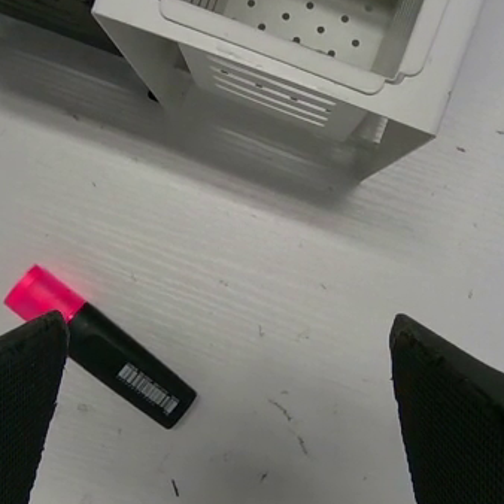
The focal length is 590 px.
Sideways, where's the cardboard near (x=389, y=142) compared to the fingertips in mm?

The camera can't see the cardboard from here.

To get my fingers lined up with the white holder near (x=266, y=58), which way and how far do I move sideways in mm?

10 mm right

